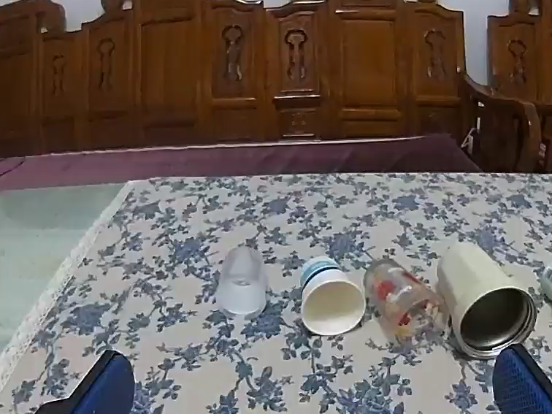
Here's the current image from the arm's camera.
Operator: Tap the white paper cup at (334, 301) on its left side, camera view. Does the white paper cup at (334, 301) end up farther or closer, relative to the frosted plastic cup at (244, 274)?
Robot: Farther
Operator: From the camera's view, which of left or right makes the statement 'the white paper cup at (334, 301) lies to the ___ of the frosted plastic cup at (244, 274)' true?
Robot: Right
